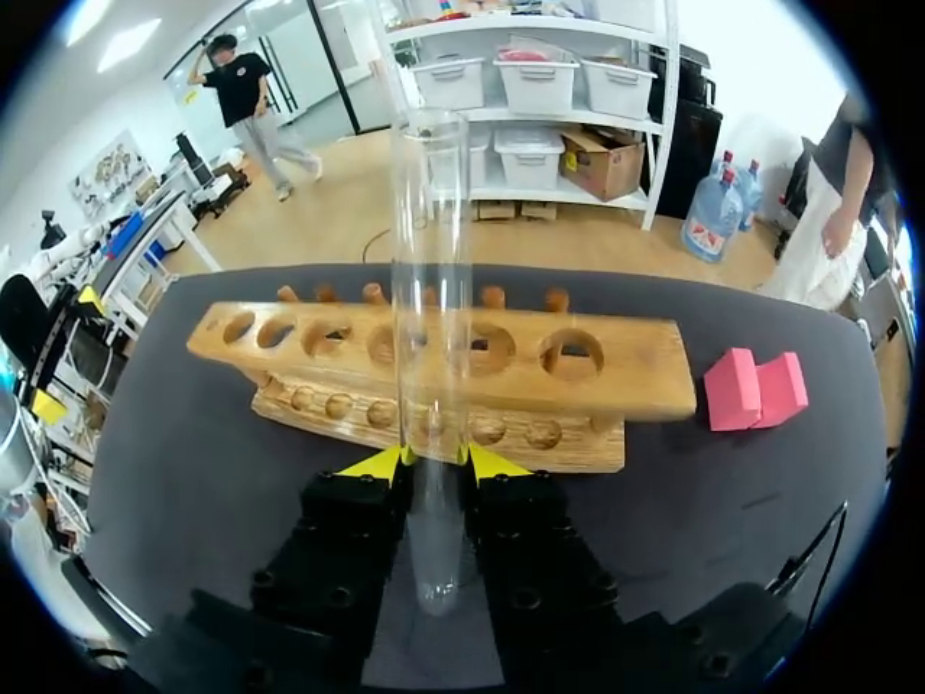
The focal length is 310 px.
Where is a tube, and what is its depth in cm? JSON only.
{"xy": [431, 266], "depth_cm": 8.7}
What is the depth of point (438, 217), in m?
0.085
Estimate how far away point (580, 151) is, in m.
1.078
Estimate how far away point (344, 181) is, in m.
2.087
